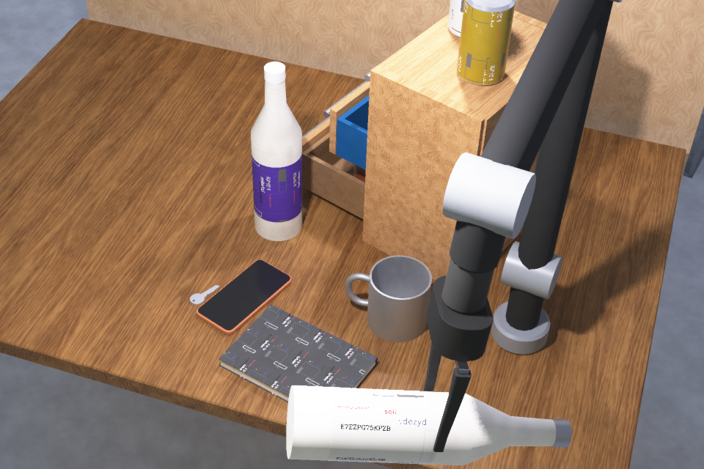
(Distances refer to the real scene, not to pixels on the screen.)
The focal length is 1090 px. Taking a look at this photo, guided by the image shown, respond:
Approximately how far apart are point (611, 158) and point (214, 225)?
2.282ft

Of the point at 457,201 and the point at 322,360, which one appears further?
the point at 322,360

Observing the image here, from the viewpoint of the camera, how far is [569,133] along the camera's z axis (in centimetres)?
132.8

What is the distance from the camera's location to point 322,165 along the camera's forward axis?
172.3 cm

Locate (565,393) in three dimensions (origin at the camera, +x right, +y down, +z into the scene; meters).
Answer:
(0.294, 0.220, 1.505)

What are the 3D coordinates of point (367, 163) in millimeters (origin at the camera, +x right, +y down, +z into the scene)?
(22, -106, 1611)

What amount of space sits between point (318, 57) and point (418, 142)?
2.086 feet

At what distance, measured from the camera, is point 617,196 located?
71.47 inches

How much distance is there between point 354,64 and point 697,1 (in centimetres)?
63.8

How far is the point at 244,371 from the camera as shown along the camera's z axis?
149.8 cm

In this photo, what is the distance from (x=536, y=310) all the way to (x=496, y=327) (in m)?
0.067

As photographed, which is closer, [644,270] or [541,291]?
[541,291]

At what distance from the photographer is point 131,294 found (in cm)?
161.9

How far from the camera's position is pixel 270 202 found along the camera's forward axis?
165.9 cm

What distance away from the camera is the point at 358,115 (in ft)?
5.489

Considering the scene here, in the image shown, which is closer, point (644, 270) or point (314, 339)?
point (314, 339)

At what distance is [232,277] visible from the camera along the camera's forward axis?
1.652 metres
